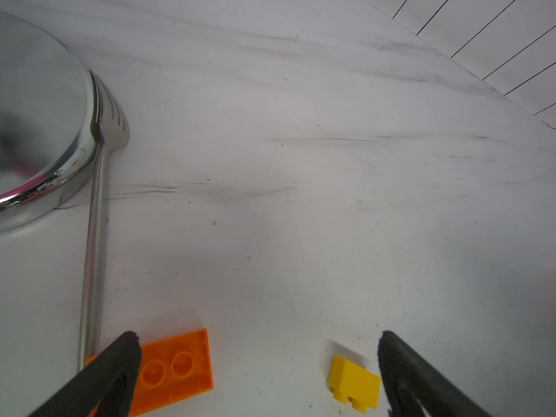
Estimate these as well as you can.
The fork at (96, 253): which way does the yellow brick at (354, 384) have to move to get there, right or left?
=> left
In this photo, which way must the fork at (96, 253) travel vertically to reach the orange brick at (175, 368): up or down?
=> down
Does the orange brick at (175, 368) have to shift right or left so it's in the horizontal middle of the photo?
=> right
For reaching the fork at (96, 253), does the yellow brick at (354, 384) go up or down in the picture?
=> up
